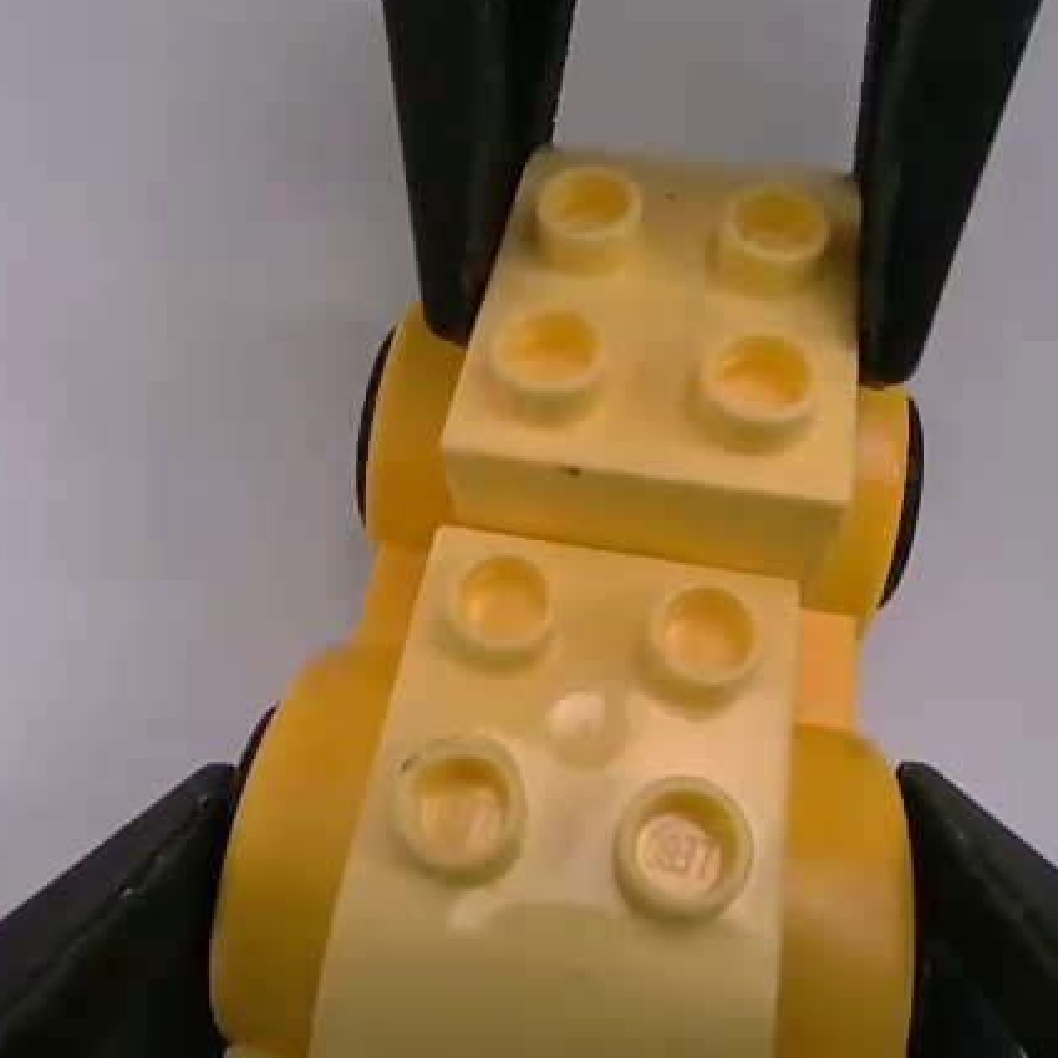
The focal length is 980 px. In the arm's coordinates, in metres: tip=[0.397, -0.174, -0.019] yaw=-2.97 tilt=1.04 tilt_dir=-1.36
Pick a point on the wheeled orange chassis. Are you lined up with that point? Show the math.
Wheeled orange chassis: at (314, 884)
Spot straight below the gripper: (551, 822)
Gap right in the image ≈ -0.017 m
Gap up in the image ≈ -0.009 m
Image right, in the arm's axes = (cos(yaw), sin(yaw)) = (cos(-2.97), sin(-2.97)) = (-0.985, -0.171)
Image up, in the arm's axes = (-sin(yaw), cos(yaw)) = (0.171, -0.985)
Move = gap right · image right + gap up · image up = -0.017 · (-0.985, -0.171) + (-0.009) · (0.171, -0.985) = (0.015, 0.012) m
Target = tip + move = (0.397, -0.174) + (0.015, 0.012) = (0.412, -0.162) m
Distance to move = √(0.015² + 0.012²) = 0.019 m
Lined up (within 0.02 m)? 0.019 < 0.02, so yes
